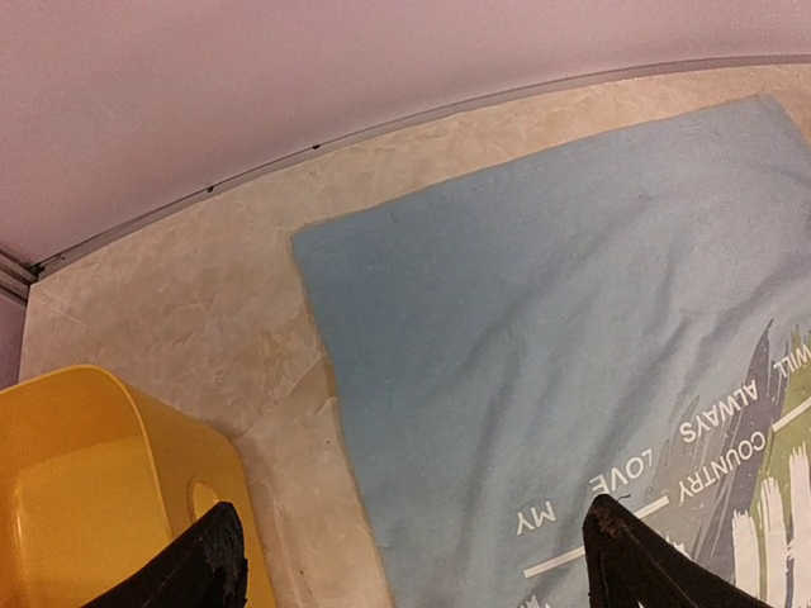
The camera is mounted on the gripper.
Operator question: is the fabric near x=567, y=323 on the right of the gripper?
Yes
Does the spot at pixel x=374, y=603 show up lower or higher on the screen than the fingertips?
Lower.
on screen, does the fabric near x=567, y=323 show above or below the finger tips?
Above.
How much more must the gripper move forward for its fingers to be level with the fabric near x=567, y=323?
Approx. 17.3 cm.
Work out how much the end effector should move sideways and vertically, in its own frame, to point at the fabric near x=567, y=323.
Right 10.0 cm, down 4.1 cm.
